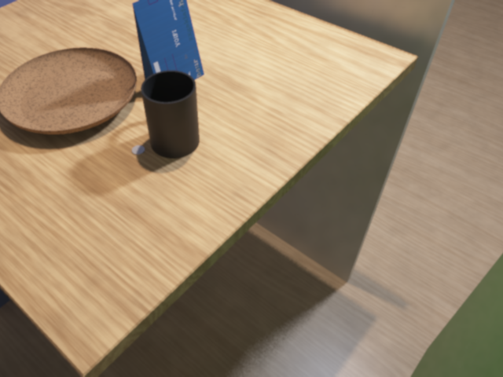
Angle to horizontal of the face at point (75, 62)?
26°
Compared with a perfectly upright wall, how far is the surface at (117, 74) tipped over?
67°
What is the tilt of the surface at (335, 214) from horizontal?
90°
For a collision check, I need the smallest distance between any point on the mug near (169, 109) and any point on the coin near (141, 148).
10 millimeters
